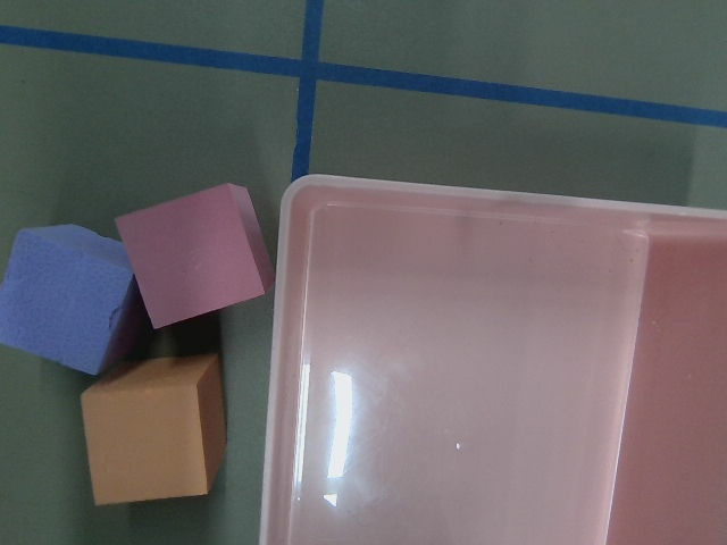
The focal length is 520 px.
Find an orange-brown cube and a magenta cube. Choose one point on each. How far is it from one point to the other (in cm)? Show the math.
Orange-brown cube: at (153, 428), depth ≈ 27.5 cm
Magenta cube: at (192, 257), depth ≈ 26.3 cm
Offset across the image ≈ 9.3 cm
Depth offset = 27.5 - 26.3 = 1.2 cm
Total distance = √(offset across the image² + depth offset²) = √(9.3² + 1.2²) = 9.4 cm
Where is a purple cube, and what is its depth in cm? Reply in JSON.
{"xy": [63, 298], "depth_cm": 26.3}
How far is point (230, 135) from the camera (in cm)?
31.5
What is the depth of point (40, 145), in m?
0.307
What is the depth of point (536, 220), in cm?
33.3
